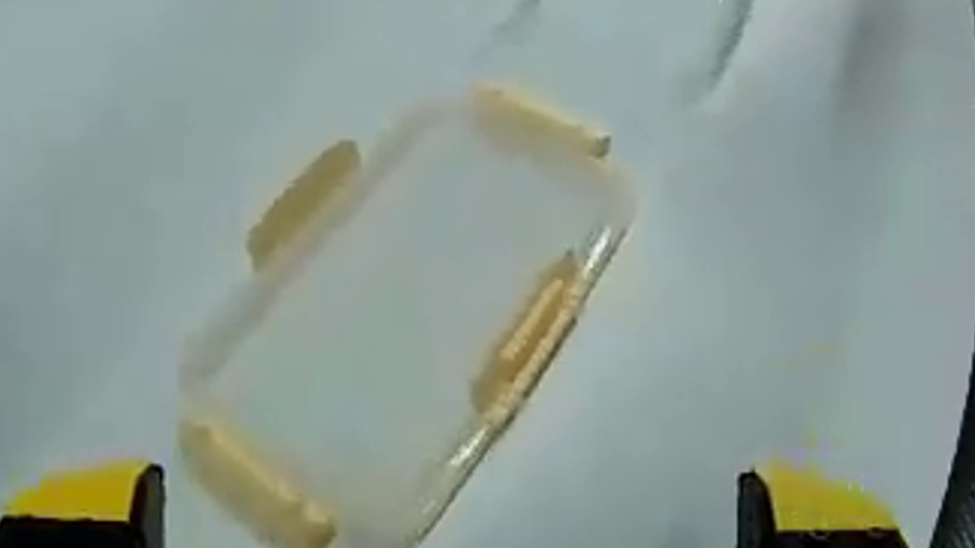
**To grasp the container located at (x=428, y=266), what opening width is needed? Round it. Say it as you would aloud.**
Four inches.

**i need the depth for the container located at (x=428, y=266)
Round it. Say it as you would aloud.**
Nine inches.

